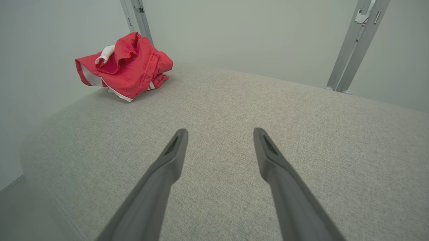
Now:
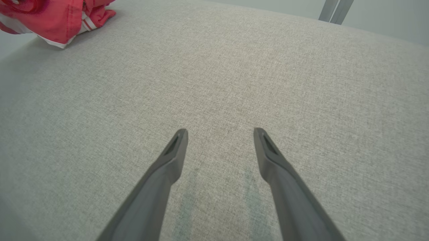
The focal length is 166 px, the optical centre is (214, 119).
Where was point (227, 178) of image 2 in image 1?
[270, 217]
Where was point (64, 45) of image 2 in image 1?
[131, 100]
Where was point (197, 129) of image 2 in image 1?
[243, 176]
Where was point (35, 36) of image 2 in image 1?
[102, 88]
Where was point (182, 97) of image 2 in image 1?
[228, 149]
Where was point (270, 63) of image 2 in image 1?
[294, 126]
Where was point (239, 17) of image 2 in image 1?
[265, 88]
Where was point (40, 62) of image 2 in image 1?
[110, 111]
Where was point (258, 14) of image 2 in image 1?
[280, 85]
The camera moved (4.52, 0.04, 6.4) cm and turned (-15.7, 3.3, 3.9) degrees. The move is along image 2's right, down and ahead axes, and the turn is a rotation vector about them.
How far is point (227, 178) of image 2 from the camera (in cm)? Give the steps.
Match in image 1: (270, 217)
Lens distortion: small
With the camera's turn undone = (270, 217) rotated by (15.7, -3.3, -3.9) degrees = (258, 159)
Shift in x = 258 - 227 = 31 px
Pixels from centre = 258 - 214 = 44 px
Depth = (focal length * move right - pixels from centre * move ahead) / shift = (166 * 4.52 - 44 * 6.4) / 31 = (750.32 - 281.6) / 31 = 468.72 / 31 = 15.1 cm
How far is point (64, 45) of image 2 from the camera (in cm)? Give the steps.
Match in image 1: (131, 100)
Lens distortion: too large to triangulate
Depth: about 27.6 cm
